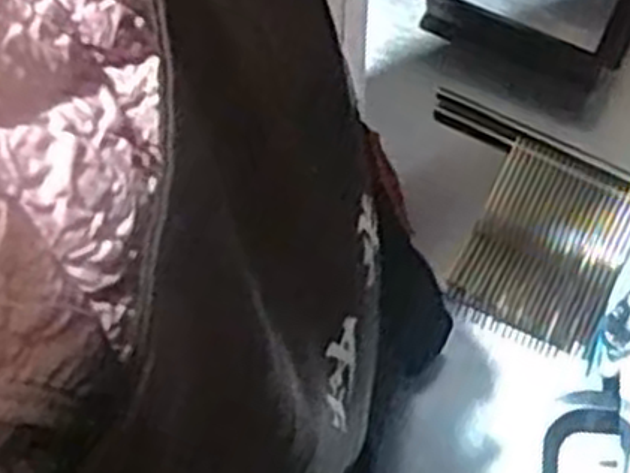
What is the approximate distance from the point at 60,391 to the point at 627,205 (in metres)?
0.524

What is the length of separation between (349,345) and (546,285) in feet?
1.197

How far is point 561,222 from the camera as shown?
2.194 ft

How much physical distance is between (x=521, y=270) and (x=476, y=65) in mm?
152

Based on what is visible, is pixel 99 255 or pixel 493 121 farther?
pixel 493 121

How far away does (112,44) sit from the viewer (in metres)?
0.218

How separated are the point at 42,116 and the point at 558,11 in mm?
603

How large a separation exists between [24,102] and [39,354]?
0.045 metres

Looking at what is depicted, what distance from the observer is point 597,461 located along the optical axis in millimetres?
629

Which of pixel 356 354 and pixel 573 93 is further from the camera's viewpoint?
pixel 573 93

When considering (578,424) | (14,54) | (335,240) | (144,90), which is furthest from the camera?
(578,424)

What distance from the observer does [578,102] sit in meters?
0.700

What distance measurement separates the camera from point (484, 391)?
0.666 meters

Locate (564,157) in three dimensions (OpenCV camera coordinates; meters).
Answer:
(0.162, -0.051, 0.675)

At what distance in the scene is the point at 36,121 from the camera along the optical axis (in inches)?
7.68

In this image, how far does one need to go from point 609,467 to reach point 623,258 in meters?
0.131

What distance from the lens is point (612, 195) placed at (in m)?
0.665

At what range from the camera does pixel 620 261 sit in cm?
65.6

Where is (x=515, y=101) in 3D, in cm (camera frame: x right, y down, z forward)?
(14.1, -9.5, 73.6)

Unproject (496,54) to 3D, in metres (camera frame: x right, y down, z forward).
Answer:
(0.121, -0.122, 0.702)

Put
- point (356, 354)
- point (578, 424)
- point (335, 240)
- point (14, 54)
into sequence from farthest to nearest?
point (578, 424), point (356, 354), point (335, 240), point (14, 54)

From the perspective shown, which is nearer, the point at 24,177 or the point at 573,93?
the point at 24,177

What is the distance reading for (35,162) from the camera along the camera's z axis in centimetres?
19.2
